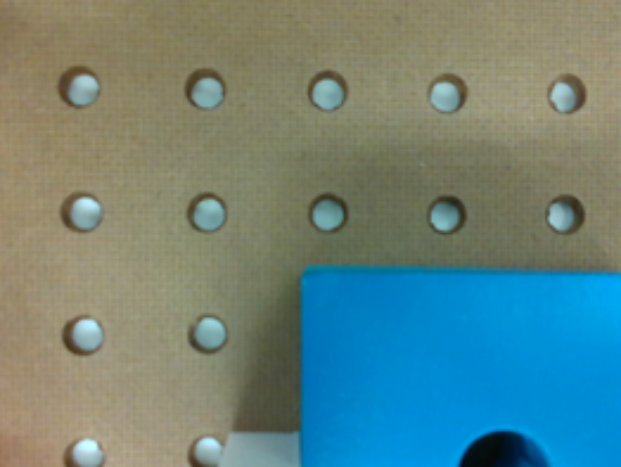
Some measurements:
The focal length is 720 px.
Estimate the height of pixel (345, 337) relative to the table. ~2.9 cm
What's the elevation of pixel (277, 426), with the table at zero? ~0.0 cm
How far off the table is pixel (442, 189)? ~0.0 cm
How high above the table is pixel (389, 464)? ~3.0 cm
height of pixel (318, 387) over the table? ~2.9 cm
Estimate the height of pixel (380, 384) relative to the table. ~3.0 cm
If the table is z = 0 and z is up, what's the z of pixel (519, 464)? ~1.7 cm
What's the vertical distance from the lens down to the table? ~14.7 cm
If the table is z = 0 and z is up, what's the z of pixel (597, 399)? ~3.0 cm
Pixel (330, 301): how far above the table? ~2.9 cm
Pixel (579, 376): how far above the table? ~3.0 cm
